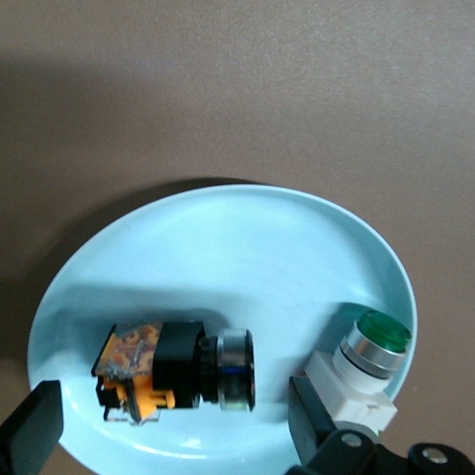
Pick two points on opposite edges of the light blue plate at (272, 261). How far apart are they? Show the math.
Physical size ~ 17.7 cm
Opposite edges: (32, 330), (416, 330)
Size in the image = 416 - 32 = 384 px
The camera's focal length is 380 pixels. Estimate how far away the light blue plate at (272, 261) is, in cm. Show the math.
Distance = focal length * physical size / size in the image = 380 * 17.7 / 384 = 17.5 cm
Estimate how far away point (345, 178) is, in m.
0.169
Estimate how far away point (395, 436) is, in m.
0.245
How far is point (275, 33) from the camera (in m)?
0.142
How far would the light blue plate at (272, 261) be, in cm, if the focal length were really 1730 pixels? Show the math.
Distance = focal length * physical size / size in the image = 1730 * 17.7 / 384 = 79.7 cm
